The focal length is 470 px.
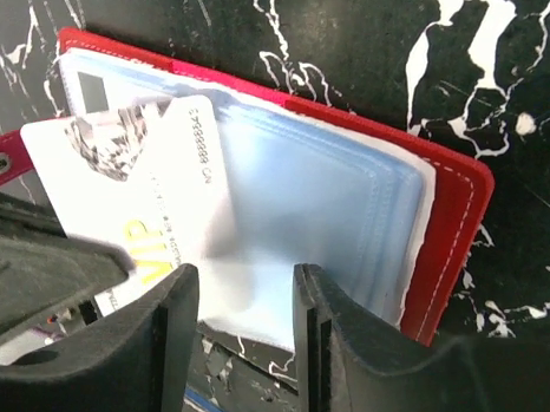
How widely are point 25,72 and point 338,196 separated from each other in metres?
0.169

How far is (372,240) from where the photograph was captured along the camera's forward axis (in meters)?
0.124

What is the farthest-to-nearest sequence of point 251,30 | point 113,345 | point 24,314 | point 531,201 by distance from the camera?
point 24,314 → point 251,30 → point 531,201 → point 113,345

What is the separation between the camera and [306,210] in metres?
0.134

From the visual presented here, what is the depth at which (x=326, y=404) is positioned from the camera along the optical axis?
98mm

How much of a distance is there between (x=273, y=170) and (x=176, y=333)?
0.171ft

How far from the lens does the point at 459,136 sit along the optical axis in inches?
4.33

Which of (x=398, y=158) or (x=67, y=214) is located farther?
(x=67, y=214)

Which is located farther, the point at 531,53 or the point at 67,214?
the point at 67,214

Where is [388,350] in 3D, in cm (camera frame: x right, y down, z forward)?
(1.9, 2.4, 7.6)

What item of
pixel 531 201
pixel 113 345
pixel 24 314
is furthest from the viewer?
pixel 24 314

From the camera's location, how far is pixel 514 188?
10.8 cm

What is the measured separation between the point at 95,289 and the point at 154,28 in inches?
3.43

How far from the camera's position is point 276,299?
162 millimetres

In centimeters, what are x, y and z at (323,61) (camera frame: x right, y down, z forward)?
(1.3, -3.7, 12.1)

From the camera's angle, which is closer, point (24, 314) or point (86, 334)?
point (86, 334)

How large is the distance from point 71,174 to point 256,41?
0.217ft

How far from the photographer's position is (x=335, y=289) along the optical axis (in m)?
0.115

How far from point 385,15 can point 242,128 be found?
49 millimetres

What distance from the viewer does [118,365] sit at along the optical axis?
71 millimetres

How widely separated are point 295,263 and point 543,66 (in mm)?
85

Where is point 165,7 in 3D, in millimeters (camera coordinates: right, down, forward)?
(-34, -61, 144)

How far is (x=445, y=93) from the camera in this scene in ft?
0.351
